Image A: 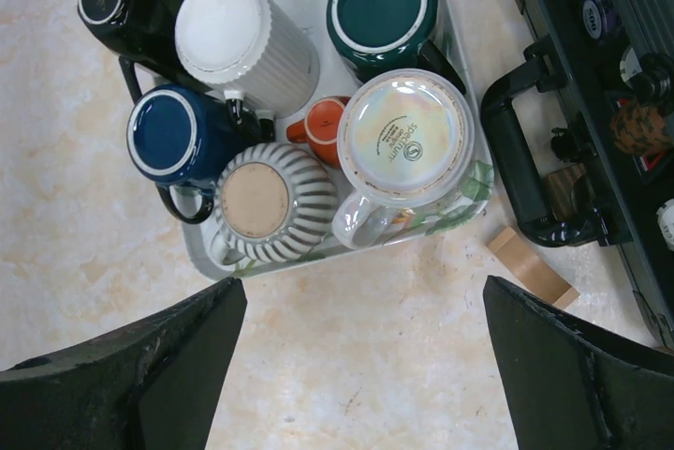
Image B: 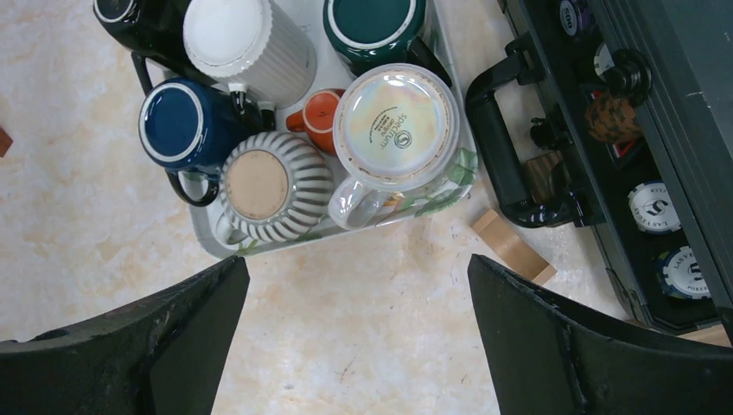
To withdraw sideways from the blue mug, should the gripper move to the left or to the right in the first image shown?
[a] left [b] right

b

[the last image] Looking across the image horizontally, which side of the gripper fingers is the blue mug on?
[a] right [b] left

b

